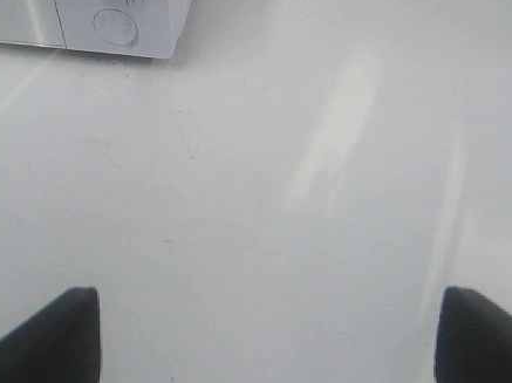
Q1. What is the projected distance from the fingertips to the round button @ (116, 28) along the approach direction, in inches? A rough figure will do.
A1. Close to 16 in.

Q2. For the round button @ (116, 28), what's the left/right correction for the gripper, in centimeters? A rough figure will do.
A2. Something like 12 cm to the left.

